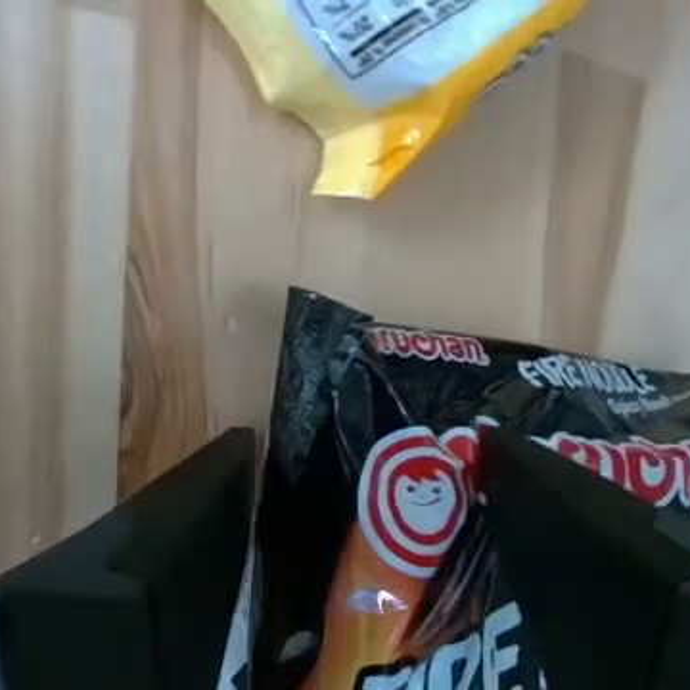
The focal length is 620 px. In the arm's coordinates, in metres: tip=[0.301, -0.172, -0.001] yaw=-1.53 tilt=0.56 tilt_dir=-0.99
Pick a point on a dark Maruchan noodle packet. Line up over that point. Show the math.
Dark Maruchan noodle packet: at (382, 612)
Where the gripper would land: (377, 458)
Gap right in the picture ≈ -0.011 m
Gap up in the picture ≈ -0.017 m
Picture right, in the arm's axes = (cos(yaw), sin(yaw)) = (cos(-1.53), sin(-1.53)) = (0.041, -0.999)
Picture up, in the arm's axes = (-sin(yaw), cos(yaw)) = (0.999, 0.041)
Move = gap right × picture right + gap up × picture up = -0.011 × (0.041, -0.999) + (-0.017) × (0.999, 0.041) = (-0.017, 0.010) m
New position = tip + move = (0.301, -0.172) + (-0.017, 0.010) = (0.284, -0.162) m
Distance to move = √((-0.017)² + 0.010²) = 0.01972 m
Lined up to begin with (within 0.02 m)? 0.01972 < 0.02, so yes
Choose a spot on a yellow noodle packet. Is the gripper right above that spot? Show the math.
Yellow noodle packet: at (378, 68)
Where the gripper would land: (377, 458)
Gap right in the picture ≈ -0.006 m
Gap up in the picture ≈ 0.062 m
Picture right, in the arm's axes = (cos(yaw), sin(yaw)) = (cos(-1.53), sin(-1.53)) = (0.041, -0.999)
Picture up, in the arm's axes = (-sin(yaw), cos(yaw)) = (0.999, 0.041)
Move = gap right × picture right + gap up × picture up = -0.006 × (0.041, -0.999) + 0.062 × (0.999, 0.041) = (0.062, 0.009) m
New position = tip + move = (0.301, -0.172) + (0.062, 0.009) = (0.363, -0.163) m
Distance to move = √(0.062² + 0.009²) = 0.063 m
Lined up (within 0.02 m)? 0.063 ≥ 0.02, so no
